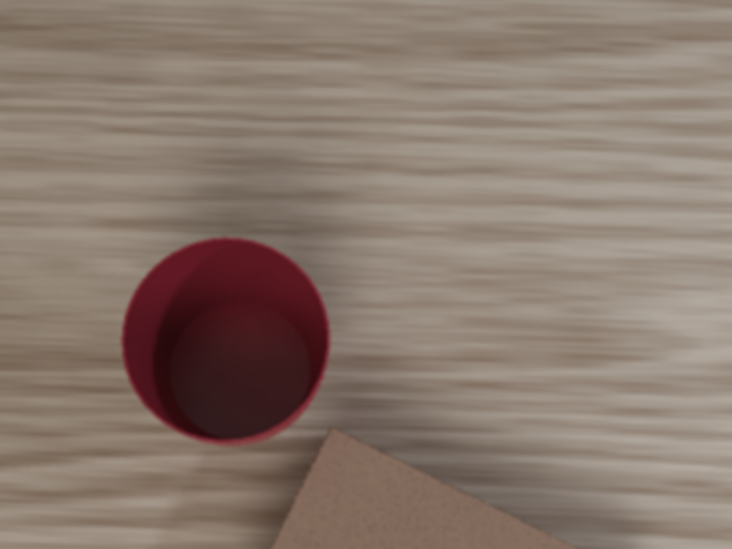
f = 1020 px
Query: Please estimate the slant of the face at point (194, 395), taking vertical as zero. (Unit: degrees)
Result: 90
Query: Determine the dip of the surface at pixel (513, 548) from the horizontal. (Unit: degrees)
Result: 0
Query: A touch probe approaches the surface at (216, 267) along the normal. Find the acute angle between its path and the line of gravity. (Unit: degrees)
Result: 85
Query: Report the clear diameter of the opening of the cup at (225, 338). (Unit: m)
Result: 0.085
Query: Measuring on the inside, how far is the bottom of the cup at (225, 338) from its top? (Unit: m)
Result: 0.086
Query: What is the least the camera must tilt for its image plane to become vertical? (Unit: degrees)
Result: 75
